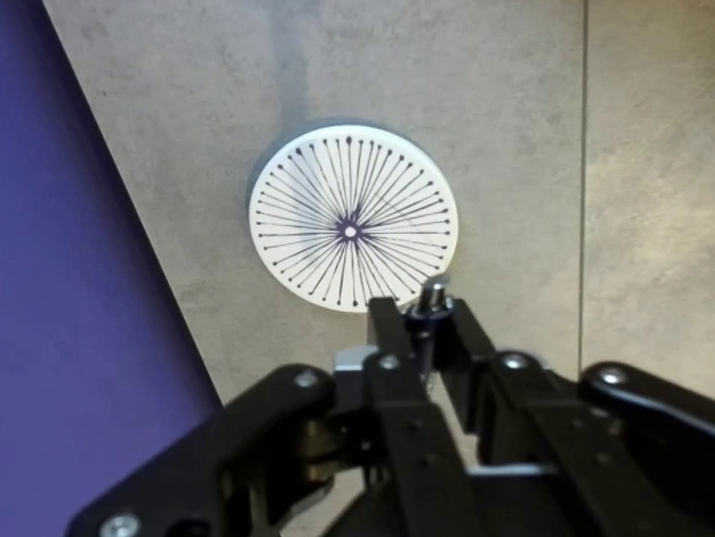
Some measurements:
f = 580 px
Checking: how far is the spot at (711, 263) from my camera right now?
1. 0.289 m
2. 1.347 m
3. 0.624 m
1. 0.289 m
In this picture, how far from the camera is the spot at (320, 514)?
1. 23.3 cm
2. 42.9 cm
2. 42.9 cm
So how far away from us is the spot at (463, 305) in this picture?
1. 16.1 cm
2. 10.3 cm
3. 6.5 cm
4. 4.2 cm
1. 16.1 cm
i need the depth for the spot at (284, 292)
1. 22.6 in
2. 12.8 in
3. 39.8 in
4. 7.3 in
2. 12.8 in
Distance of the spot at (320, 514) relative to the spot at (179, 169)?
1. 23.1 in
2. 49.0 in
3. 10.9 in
3. 10.9 in
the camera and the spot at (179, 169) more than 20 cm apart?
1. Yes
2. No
1. Yes
